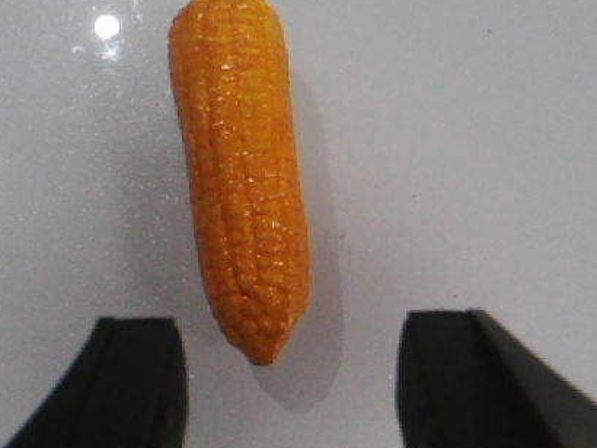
### Given 10 cm, is the point at (513, 106) nearer the camera than that?
no

### distance from camera to the point at (409, 77) (cm)? Tell me briefly.
Maybe 28.6 cm.

### Depth estimate for the point at (513, 266), please. [cm] Tell me briefly.
Its depth is about 26.9 cm.

